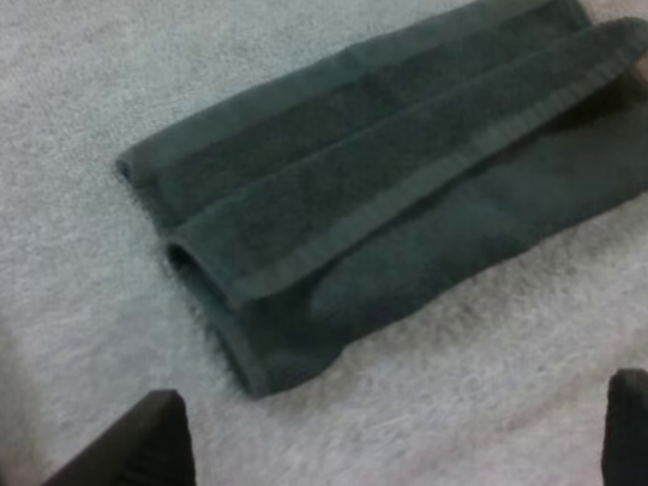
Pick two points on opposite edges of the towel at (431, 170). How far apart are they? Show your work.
Real size ≈ 12.8 cm
Edges: (360, 43), (486, 267)
Size in pixels = sqrt((486 - 360)^2 + (267 - 43)^2) = 257 px
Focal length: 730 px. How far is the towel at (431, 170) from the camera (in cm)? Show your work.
Depth = focal length * real size / size in pixels = 730 * 12.8 / 257 = 36.4 cm
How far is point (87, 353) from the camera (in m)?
0.285
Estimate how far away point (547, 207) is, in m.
0.363
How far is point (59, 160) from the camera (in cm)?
30.9
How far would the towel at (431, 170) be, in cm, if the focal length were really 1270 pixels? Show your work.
Depth = focal length * real size / size in pixels = 1270 * 12.8 / 257 = 63.3 cm
